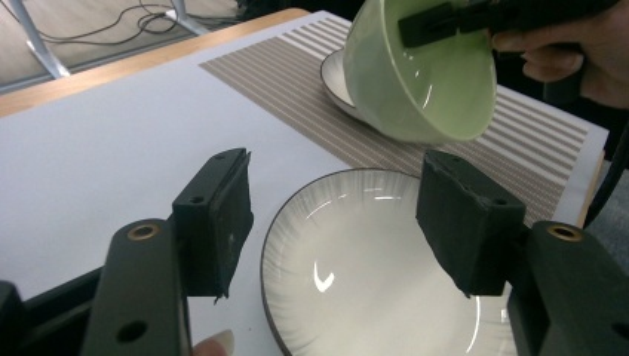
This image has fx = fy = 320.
How far does the camera sit from point x=169, y=25, in m? Number only.
1.924
Which sits further from the lens, point x=380, y=39 or point x=570, y=178?
point x=570, y=178
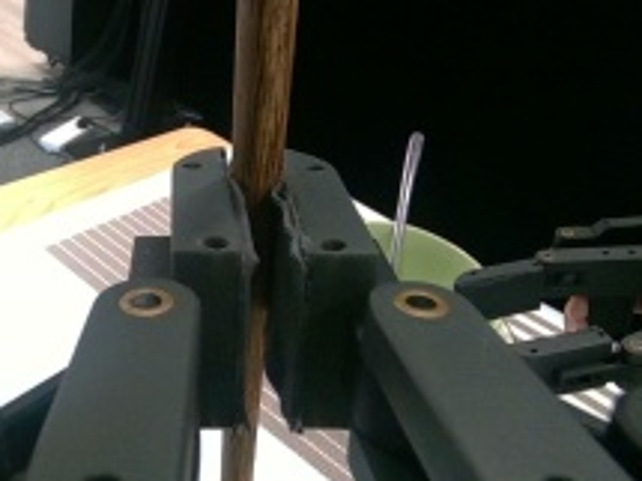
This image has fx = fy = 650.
How far does the camera sit from point x=482, y=195, in m? Number only.
1.421
Which sits further from the lens, point x=273, y=174 or point x=180, y=342?
point x=273, y=174
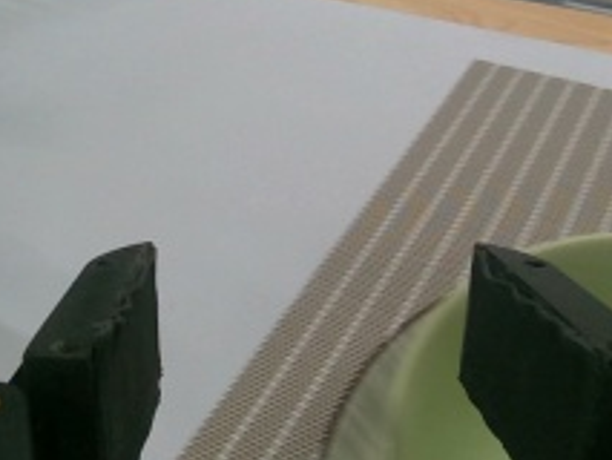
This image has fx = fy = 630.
How far does the camera sit from point x=386, y=194, in m? Number only.
0.276
Which sits further from the lens, point x=64, y=176 or point x=409, y=47?
point x=409, y=47
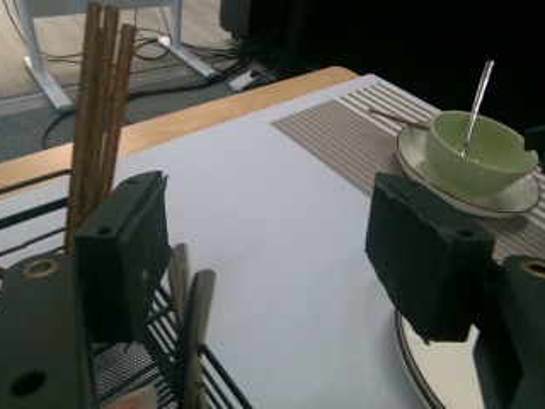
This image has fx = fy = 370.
How far does the camera sit from point x=157, y=109, in m? Number only.
1.646
Which sits further from the lens, point x=177, y=333 or point x=43, y=128?
point x=43, y=128
